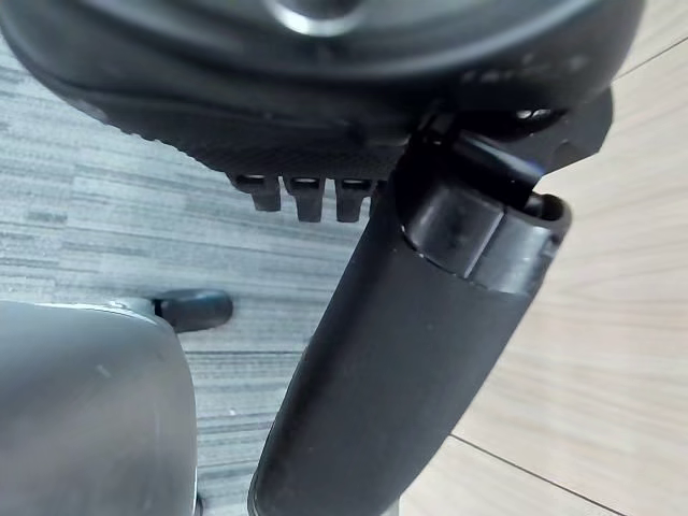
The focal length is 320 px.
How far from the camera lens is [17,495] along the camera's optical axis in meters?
0.097

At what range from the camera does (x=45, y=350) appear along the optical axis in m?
0.133

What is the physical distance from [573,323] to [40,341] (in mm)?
458

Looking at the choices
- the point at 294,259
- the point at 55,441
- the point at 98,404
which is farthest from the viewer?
the point at 294,259

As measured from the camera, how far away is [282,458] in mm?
64

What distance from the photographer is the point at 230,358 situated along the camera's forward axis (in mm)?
569

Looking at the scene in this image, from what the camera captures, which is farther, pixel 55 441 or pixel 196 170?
pixel 196 170

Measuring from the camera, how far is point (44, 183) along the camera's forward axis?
49.5 cm

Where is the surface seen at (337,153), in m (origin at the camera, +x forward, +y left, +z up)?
(0.064, 0.004, 0.024)

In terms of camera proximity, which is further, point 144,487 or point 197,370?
point 197,370

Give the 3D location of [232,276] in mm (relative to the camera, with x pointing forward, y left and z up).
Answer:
(584, 227, -3)

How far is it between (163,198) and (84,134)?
0.151m

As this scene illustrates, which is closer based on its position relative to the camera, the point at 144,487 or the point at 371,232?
the point at 371,232

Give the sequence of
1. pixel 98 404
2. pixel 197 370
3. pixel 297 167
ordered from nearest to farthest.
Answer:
pixel 297 167 → pixel 98 404 → pixel 197 370

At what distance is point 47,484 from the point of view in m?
0.108

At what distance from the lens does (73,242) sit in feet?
1.644

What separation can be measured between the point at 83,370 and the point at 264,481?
122mm

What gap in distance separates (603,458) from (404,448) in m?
0.394

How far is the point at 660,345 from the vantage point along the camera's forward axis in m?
0.304

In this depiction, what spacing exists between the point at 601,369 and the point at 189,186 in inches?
25.90

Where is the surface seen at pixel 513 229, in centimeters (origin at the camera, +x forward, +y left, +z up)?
(4.6, -2.2, 0.7)

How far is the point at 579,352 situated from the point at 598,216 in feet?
0.513

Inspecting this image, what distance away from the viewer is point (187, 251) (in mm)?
560
